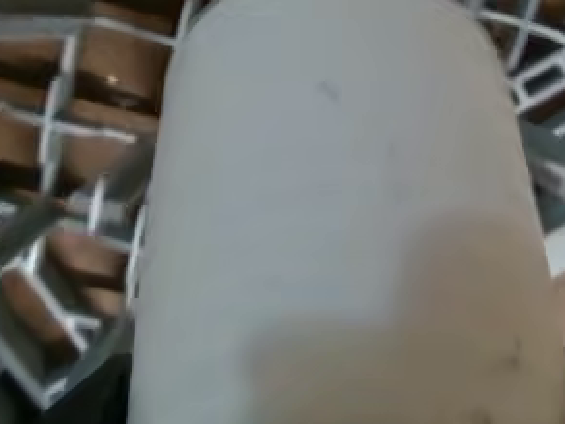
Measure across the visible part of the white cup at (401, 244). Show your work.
Actual size ≈ 5.7 cm
Endpoints: (146, 244), (542, 244)
Size in pixels = 542 - 146 = 396 px
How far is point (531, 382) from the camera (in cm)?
7.5
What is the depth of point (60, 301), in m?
0.241
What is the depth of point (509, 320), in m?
0.078
